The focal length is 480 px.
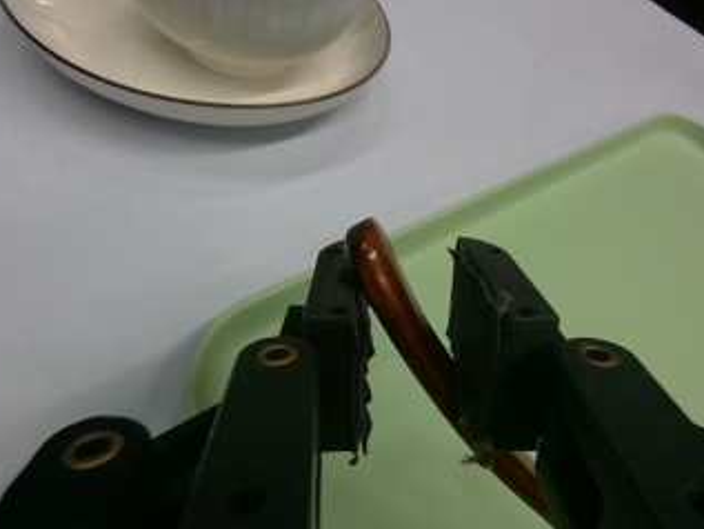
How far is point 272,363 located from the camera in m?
0.071

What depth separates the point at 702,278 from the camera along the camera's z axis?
24.9 centimetres

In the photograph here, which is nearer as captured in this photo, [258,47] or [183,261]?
[183,261]

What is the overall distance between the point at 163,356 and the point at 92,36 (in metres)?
0.168

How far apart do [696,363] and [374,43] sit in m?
0.221

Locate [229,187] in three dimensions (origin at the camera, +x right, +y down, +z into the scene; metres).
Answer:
(-0.053, -0.033, 0.210)

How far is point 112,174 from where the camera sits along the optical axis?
199mm

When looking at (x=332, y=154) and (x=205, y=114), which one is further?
(x=332, y=154)

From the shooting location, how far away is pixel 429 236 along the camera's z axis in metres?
0.211

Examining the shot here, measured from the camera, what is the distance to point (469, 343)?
8.9 cm

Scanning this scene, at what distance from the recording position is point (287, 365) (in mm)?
71

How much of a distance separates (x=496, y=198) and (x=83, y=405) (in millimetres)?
189

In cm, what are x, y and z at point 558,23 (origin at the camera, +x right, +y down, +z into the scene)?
(17.6, -20.5, 40.3)

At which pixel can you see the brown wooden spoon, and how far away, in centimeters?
(416, 332), 9.3 centimeters

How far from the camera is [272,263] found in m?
0.192

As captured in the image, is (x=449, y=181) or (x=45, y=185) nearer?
(x=45, y=185)

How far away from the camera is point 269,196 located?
0.212 meters

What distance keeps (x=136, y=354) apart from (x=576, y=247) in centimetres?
20.3
